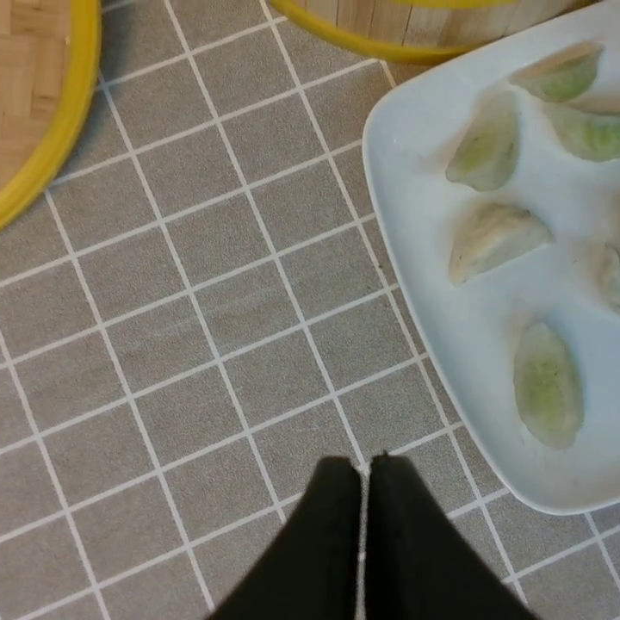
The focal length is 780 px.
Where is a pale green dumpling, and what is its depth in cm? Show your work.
Pixel: (547, 375)
Edge pixels: (540, 323), (554, 448)
Size in the image = √((554 − 540)² + (448 − 323)²) = 126 px
Physical size ≈ 6.2 cm
Depth = focal length × physical size ÷ size in the image = 780 × 6.2 ÷ 126 = 38.4 cm
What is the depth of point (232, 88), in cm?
41.3
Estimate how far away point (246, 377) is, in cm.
39.3
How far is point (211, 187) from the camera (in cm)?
40.5
